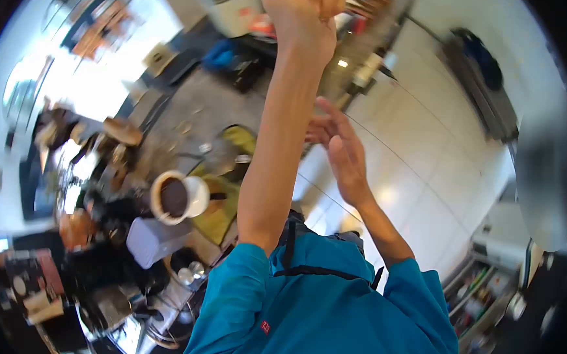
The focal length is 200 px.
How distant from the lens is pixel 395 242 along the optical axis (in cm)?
31.3

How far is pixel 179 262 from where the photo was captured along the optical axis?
0.555 meters

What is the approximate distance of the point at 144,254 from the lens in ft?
1.232

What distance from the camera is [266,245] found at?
0.266 metres

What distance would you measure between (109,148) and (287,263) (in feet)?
2.387

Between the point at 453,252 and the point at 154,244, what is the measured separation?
218.9 centimetres

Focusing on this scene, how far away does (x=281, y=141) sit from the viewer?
0.197 metres

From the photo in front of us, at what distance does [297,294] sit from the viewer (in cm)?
30.4

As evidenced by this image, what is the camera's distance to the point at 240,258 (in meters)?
0.241

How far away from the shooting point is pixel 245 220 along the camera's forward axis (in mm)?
251

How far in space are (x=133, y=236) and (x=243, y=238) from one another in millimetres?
355

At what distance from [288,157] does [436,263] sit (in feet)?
6.226

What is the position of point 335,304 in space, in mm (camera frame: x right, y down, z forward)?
(84, 198, 259)

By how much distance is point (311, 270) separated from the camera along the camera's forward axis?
1.479 ft

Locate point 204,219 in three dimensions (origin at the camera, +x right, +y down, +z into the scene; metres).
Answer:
(-0.242, 0.130, 0.569)

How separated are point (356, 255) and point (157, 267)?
2.120ft

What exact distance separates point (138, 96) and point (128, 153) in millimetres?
257

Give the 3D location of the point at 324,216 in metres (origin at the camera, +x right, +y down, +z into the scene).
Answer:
(0.310, 0.293, 1.470)
